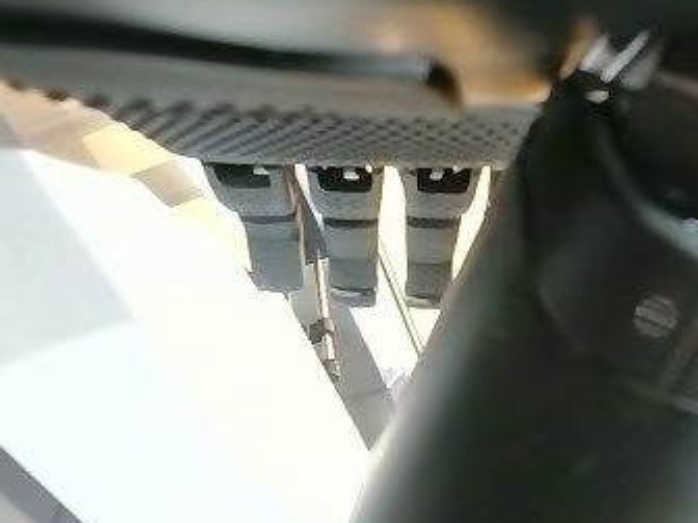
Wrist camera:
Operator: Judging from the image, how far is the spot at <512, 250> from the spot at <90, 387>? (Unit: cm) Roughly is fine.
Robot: They're about 12 cm apart.
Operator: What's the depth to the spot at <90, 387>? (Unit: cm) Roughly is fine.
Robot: I'd say 14 cm.
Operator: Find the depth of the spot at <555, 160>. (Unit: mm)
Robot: Maybe 53 mm.
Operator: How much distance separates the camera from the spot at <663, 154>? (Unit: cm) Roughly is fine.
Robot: Roughly 5 cm from the viewpoint.
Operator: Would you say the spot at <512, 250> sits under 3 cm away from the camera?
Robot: No
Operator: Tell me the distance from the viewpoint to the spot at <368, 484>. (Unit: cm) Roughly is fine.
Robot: That's 7 cm.
